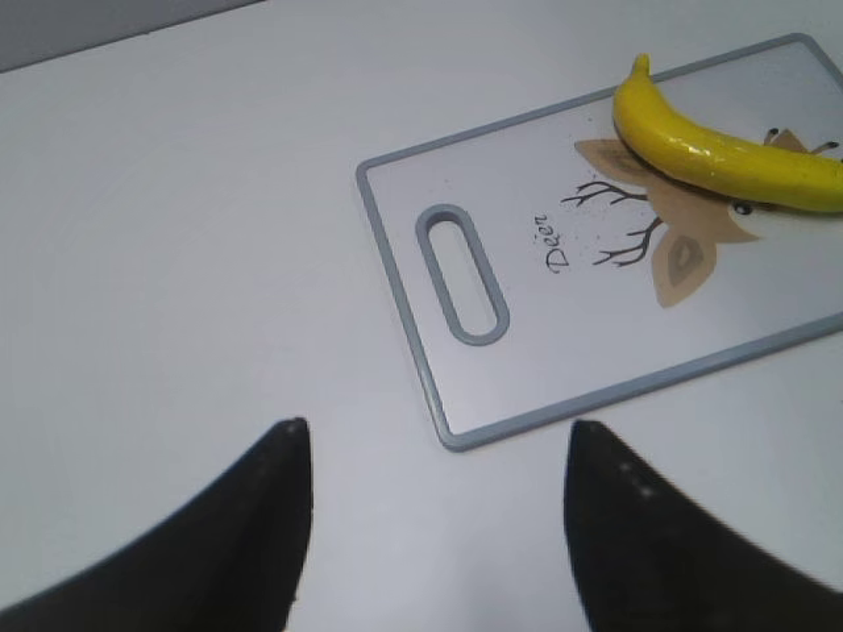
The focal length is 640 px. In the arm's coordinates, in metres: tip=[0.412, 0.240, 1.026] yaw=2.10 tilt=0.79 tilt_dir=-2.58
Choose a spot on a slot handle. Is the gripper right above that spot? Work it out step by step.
Slot handle: pixel (461, 273)
Going straight down, the gripper lands at: (443, 554)
Error right in the image ≈ 0.012 m
Error up in the image ≈ 0.173 m
Image right, in the arm's axes = (cos(yaw), sin(yaw)) = (cos(2.10), sin(2.10)) = (-0.505, 0.863)
Image up, in the arm's axes = (-sin(yaw), cos(yaw)) = (-0.863, -0.505)
Move = error right × image right + error up × image up = 0.012 × (-0.505, 0.863) + 0.173 × (-0.863, -0.505) = (-0.155, -0.077) m
Goal = tip + move = (0.412, 0.240) + (-0.155, -0.077) = (0.257, 0.163) m
Distance to move = √((-0.155)² + (-0.077)²) = 0.173 m
Lined up (within 0.02 m)? 0.173 ≥ 0.02, so no
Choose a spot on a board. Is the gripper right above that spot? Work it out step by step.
Board: pixel (527, 342)
Going straight down, the gripper lands at: (443, 554)
Error right in the image ≈ 0.051 m
Error up in the image ≈ 0.121 m
Image right, in the arm's axes = (cos(yaw), sin(yaw)) = (cos(2.10), sin(2.10)) = (-0.505, 0.863)
Image up, in the arm's axes = (-sin(yaw), cos(yaw)) = (-0.863, -0.505)
Move = error right × image right + error up × image up = 0.051 × (-0.505, 0.863) + 0.121 × (-0.863, -0.505) = (-0.130, -0.017) m
Goal = tip + move = (0.412, 0.240) + (-0.130, -0.017) = (0.282, 0.223) m
Distance to move = √((-0.130)² + (-0.017)²) = 0.131 m
Lined up (within 0.02 m)? 0.131 ≥ 0.02, so no
